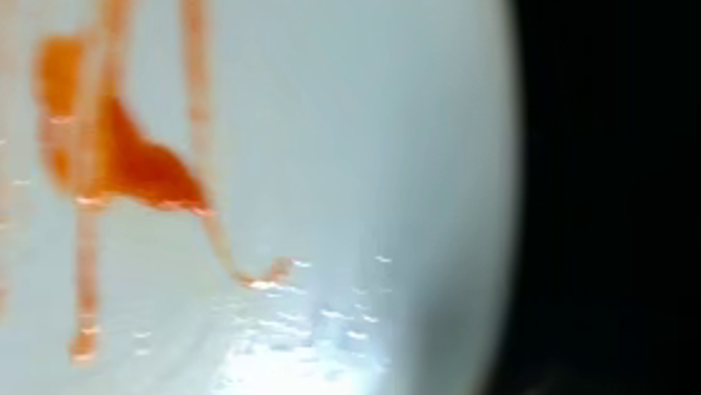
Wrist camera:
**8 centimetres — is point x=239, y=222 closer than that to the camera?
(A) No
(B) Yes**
A

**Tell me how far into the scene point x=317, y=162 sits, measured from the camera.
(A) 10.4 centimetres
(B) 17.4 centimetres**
A

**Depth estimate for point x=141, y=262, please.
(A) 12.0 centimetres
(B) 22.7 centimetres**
A

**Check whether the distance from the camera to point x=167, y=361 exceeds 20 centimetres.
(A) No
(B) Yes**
A

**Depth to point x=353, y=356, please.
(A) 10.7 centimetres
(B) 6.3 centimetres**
A

